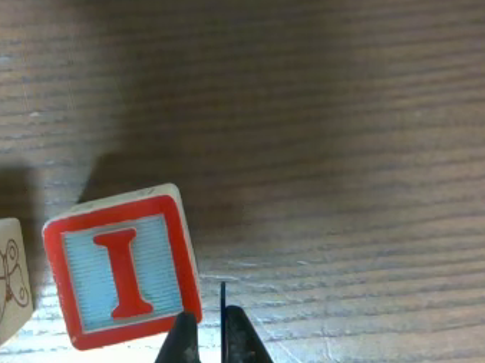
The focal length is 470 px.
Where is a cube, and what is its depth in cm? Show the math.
Pixel: (116, 241)
Endpoints: (57, 283), (192, 251)
Apparent size = sqrt((192 - 57)**2 + (283 - 251)**2) = 139 px
True size ~ 3.0 cm
Depth = focal length * true size / apparent size = 470 * 3.0 / 139 = 10.1 cm
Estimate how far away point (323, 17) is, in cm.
12.8
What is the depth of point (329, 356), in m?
0.134
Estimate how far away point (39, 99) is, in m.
0.128
